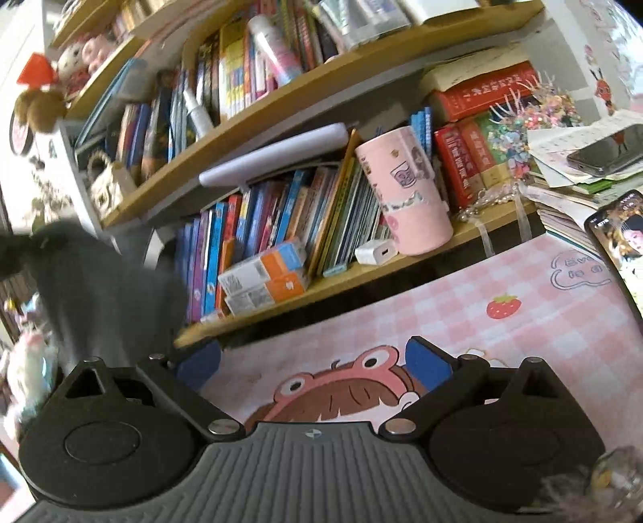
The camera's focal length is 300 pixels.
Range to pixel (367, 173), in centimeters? The camera sees pixel (367, 173) at a depth of 36.4 cm.
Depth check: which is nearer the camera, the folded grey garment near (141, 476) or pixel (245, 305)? I can't answer that: there isn't a folded grey garment in the photo.
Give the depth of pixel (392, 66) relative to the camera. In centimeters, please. From the lens, pixel (392, 66) is about 37.7 cm away.
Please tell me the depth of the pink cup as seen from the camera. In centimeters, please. Measured from the camera, the pink cup is 33.9 cm away.
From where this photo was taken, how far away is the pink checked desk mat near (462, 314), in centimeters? Relative to the camera, the pink checked desk mat near (462, 314) sits at a depth of 27.0 cm.
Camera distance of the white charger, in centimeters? The white charger lies at roughly 39.4 cm from the camera.
